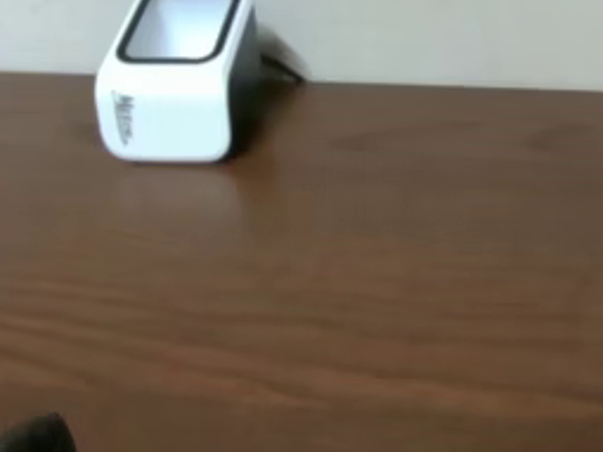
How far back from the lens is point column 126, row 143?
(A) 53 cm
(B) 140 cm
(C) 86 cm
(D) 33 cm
A

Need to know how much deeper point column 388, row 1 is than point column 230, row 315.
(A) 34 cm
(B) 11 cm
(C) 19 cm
C

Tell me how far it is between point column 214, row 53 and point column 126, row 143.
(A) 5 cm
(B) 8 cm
B

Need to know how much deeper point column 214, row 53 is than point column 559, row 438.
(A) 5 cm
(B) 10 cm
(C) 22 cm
C

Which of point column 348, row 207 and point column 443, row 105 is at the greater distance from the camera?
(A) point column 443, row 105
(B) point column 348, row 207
A

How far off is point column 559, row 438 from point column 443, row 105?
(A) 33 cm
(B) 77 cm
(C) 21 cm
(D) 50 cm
A

